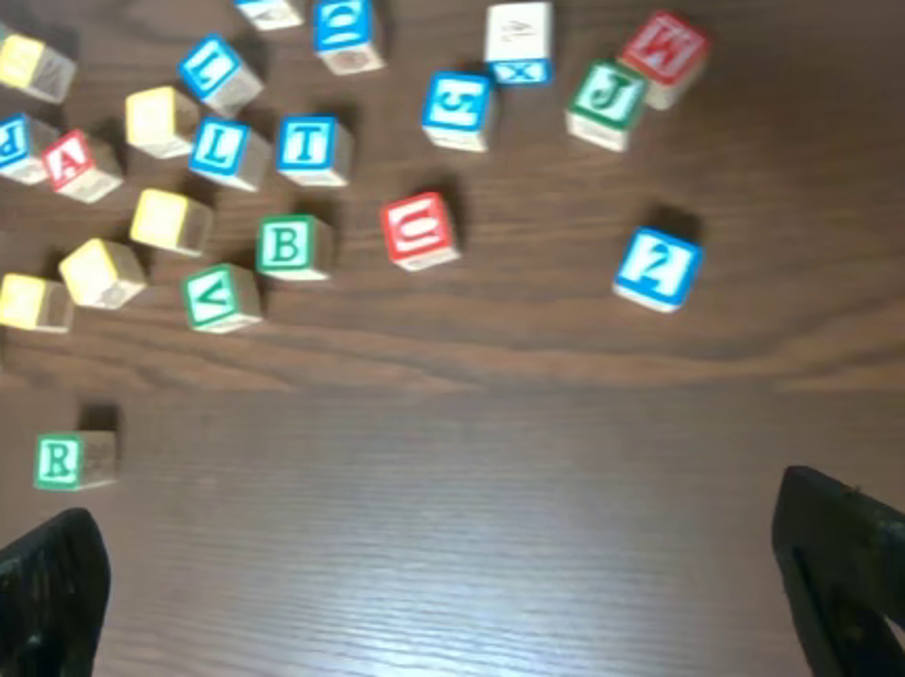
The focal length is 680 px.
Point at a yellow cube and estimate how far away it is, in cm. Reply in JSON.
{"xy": [103, 276], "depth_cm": 38.7}
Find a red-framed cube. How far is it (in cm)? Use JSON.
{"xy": [414, 218], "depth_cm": 34.3}
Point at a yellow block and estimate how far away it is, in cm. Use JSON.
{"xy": [19, 53], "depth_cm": 42.3}
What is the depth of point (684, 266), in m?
0.307
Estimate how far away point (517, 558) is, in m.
0.339
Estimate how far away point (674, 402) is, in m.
0.330
